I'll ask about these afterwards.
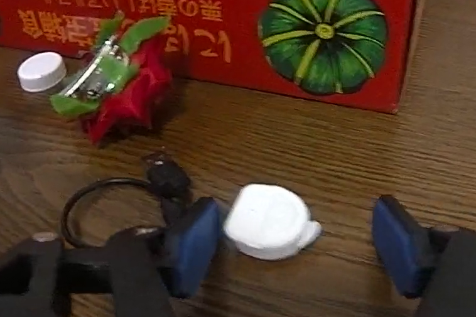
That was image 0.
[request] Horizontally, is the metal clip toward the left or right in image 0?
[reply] left
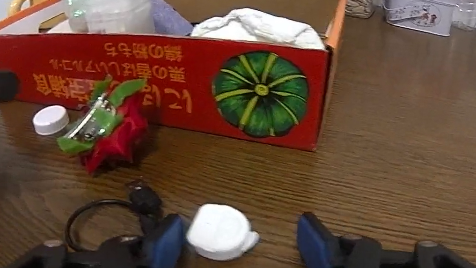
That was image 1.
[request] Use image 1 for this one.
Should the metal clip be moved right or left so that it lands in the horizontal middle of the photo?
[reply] right
